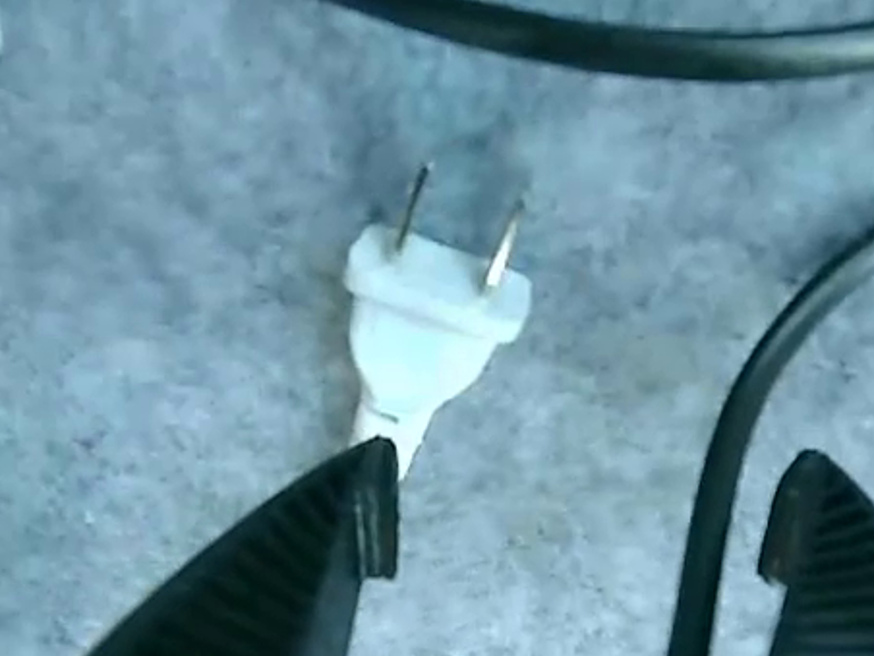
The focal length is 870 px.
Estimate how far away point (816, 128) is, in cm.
10.9
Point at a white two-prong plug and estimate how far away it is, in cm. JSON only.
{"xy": [436, 306], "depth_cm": 12.0}
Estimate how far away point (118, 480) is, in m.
0.148
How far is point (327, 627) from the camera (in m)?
0.099
